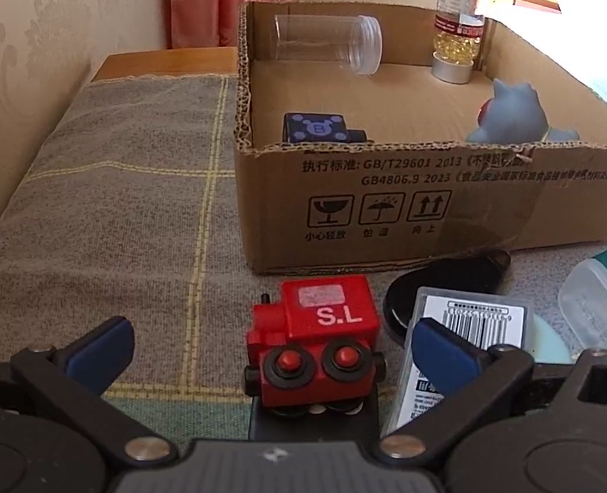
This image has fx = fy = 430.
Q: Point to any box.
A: (396, 199)
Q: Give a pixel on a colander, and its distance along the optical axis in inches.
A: no colander visible
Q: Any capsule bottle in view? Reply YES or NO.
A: YES
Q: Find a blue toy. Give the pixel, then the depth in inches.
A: (317, 127), 9.4 inches
